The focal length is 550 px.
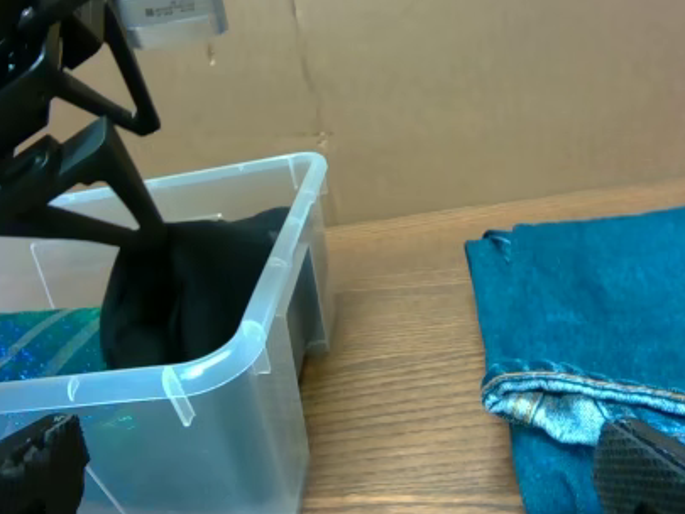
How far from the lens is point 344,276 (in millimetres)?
542

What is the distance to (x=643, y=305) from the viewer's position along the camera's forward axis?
0.33 meters

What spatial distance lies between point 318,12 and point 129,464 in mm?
470

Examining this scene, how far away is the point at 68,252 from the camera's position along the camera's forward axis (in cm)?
50.1

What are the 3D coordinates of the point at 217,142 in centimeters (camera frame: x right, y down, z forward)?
(-14.4, -13.2, 62.8)

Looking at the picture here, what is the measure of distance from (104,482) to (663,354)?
28.9cm

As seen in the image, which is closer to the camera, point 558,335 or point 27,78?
point 27,78

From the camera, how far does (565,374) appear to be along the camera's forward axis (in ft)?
0.88

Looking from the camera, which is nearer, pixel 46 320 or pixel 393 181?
pixel 46 320

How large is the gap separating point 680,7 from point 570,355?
1.412 feet

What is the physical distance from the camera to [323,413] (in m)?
0.38

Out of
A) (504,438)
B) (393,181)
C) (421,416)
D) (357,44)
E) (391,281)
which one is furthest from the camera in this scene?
(393,181)

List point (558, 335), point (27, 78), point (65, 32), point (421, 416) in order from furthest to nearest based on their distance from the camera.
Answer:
point (421, 416) > point (558, 335) > point (65, 32) > point (27, 78)

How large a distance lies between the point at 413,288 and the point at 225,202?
0.18 meters

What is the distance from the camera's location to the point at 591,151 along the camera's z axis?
1.942ft

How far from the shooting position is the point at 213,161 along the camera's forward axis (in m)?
0.64

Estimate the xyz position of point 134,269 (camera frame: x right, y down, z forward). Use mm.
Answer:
(-112, 7, 294)

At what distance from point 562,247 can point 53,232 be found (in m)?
0.32

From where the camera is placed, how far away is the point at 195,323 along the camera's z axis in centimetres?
29.4

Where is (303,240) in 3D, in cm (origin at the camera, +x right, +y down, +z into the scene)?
(-2.3, -1.0, 32.7)

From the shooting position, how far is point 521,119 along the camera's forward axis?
58.4 cm

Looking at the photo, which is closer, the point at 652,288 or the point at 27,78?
the point at 27,78

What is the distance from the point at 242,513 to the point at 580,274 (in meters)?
0.25
